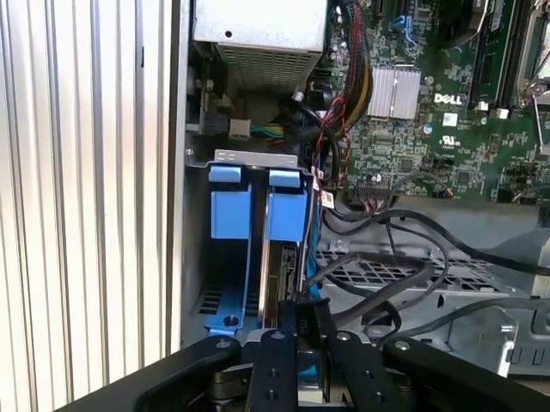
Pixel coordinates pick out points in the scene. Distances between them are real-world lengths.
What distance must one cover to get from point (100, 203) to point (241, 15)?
0.25 meters

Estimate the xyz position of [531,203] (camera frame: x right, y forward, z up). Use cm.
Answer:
(25.3, 33.1, 0.7)

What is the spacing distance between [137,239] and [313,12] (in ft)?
0.88

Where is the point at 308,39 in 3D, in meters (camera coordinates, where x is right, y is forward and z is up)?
(0.016, 0.160, 0.081)

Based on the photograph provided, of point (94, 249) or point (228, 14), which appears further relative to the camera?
point (94, 249)

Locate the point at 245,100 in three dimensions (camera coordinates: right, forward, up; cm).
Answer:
(-2.6, 30.3, 9.8)

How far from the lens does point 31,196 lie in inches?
12.76

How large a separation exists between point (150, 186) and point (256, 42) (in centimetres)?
21.3

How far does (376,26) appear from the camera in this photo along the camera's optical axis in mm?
294

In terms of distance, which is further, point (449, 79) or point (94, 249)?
point (94, 249)

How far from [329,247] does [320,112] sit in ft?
0.44

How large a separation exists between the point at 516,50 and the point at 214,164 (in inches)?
11.63

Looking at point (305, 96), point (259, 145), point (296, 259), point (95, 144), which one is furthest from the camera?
point (95, 144)

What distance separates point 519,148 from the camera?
32.3 centimetres

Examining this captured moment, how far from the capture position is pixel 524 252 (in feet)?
0.89

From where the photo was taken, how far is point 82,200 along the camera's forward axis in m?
0.33

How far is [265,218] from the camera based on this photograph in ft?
0.64

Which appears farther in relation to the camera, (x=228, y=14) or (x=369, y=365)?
(x=228, y=14)

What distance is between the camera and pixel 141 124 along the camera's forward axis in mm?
321

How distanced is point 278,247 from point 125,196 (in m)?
0.20

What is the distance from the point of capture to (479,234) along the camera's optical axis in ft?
1.15

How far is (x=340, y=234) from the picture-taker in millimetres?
340

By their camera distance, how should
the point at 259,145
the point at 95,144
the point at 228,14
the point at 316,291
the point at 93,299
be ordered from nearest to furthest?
the point at 228,14
the point at 316,291
the point at 259,145
the point at 95,144
the point at 93,299
